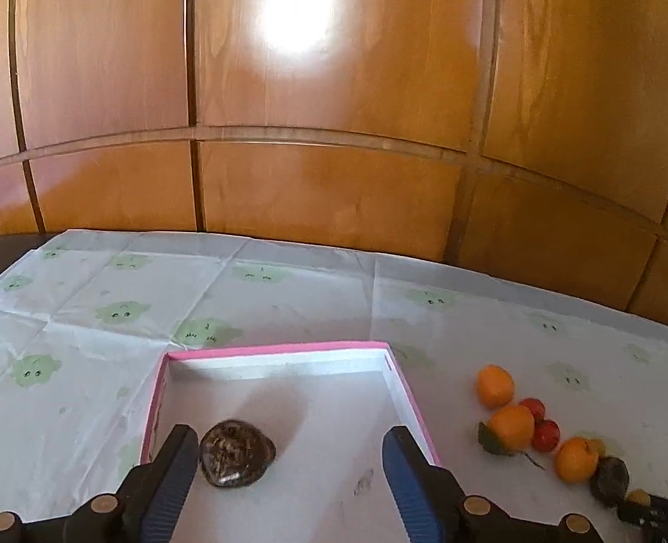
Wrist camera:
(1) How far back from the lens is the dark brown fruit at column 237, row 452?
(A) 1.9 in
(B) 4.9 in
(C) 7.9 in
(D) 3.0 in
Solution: C
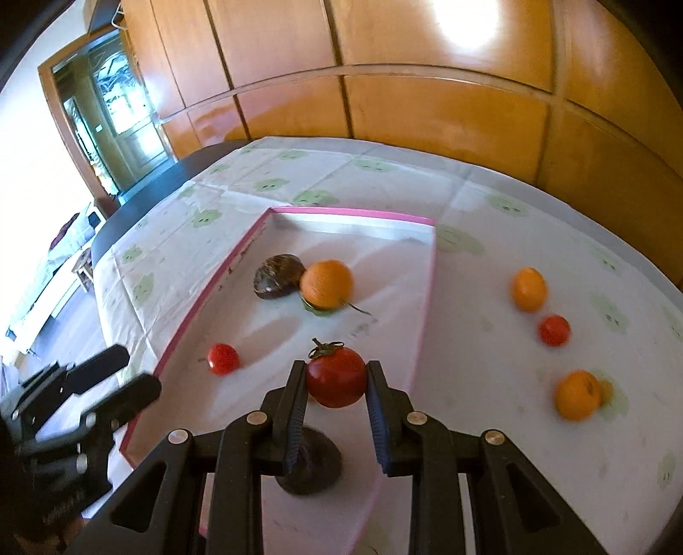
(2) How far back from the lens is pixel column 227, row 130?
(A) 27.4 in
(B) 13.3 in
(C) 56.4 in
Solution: A
